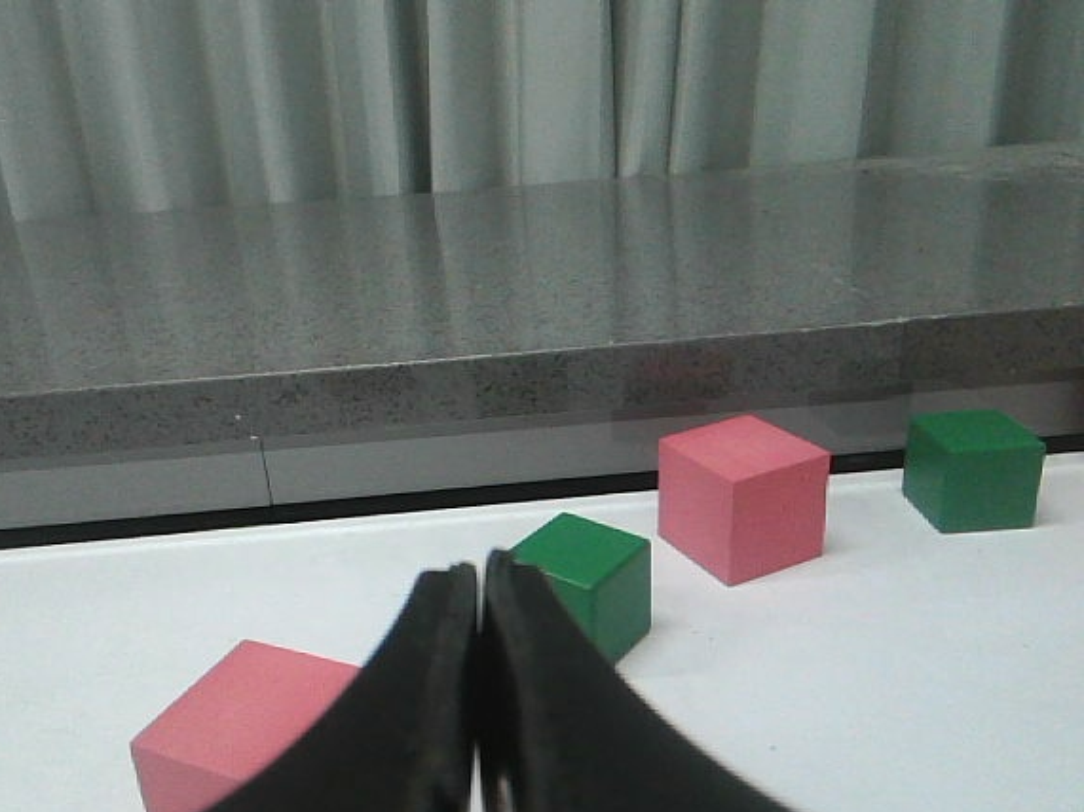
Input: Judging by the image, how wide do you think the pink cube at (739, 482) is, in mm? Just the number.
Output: 82
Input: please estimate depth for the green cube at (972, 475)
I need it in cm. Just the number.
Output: 48.1
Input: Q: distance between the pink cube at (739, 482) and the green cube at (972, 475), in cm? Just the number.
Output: 13.5
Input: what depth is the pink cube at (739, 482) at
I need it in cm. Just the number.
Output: 44.3
